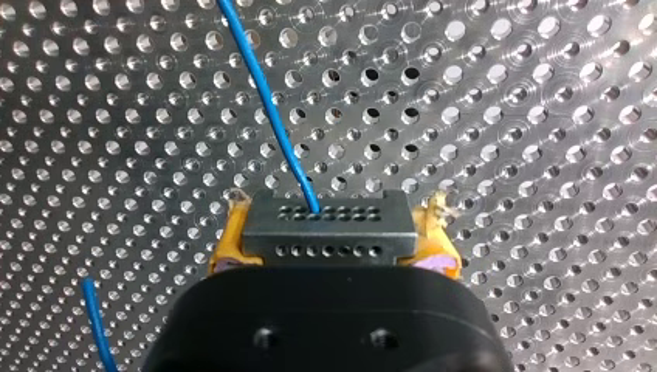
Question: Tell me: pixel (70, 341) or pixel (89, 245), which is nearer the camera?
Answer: Pixel (89, 245).

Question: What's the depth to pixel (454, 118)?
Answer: Approximately 23.5 cm.

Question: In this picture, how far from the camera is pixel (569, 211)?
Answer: Approximately 24.5 cm.

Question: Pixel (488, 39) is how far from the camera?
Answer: Approximately 21.4 cm.

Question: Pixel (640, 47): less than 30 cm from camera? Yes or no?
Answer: Yes.

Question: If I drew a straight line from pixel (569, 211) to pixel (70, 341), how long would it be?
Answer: Approximately 39.8 cm.

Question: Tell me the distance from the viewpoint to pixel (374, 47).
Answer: Approximately 22.6 cm.

